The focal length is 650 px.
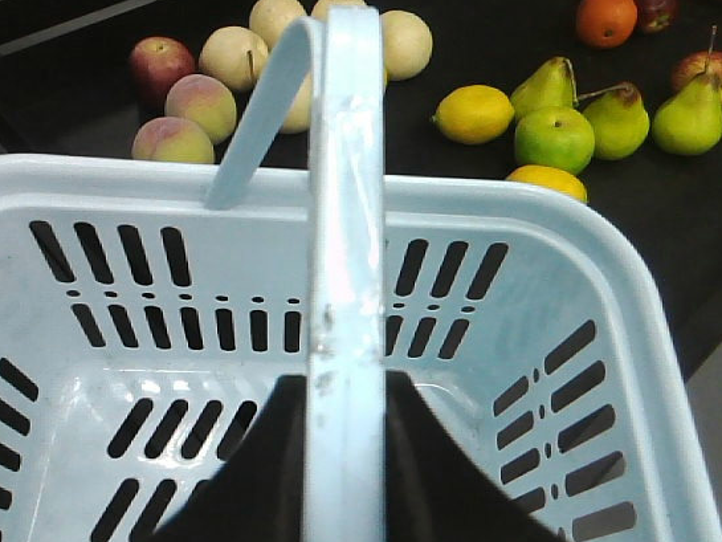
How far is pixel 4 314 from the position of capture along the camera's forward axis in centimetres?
27.7

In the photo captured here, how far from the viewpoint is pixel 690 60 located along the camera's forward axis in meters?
0.769

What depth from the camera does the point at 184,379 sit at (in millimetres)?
355

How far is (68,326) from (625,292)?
9.85 inches

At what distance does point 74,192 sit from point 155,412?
0.473ft

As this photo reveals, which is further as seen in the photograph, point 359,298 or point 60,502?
point 60,502

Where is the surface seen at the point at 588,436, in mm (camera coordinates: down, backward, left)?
(67, -271, -92)

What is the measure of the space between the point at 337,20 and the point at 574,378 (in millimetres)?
178

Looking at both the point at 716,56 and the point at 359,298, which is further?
the point at 716,56

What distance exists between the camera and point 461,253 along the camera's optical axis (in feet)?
0.996

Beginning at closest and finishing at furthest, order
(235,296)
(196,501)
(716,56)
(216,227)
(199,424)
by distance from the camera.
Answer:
(196,501)
(216,227)
(235,296)
(199,424)
(716,56)

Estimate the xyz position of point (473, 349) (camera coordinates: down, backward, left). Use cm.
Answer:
(4.0, -34.1, -5.8)

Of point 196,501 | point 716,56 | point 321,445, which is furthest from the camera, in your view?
point 716,56

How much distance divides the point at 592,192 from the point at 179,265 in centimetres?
52.6

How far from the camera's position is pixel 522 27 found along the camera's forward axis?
91.7cm

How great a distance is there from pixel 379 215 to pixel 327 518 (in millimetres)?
58

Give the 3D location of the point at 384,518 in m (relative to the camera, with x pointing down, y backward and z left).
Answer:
(0.038, -0.103, -0.004)

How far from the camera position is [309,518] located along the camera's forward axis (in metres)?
0.101

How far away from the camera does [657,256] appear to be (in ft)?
2.131

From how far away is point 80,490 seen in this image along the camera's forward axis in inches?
12.73

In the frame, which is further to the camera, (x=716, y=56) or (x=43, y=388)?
(x=716, y=56)

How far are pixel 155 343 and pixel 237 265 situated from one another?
0.092 m

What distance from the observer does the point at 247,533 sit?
70mm
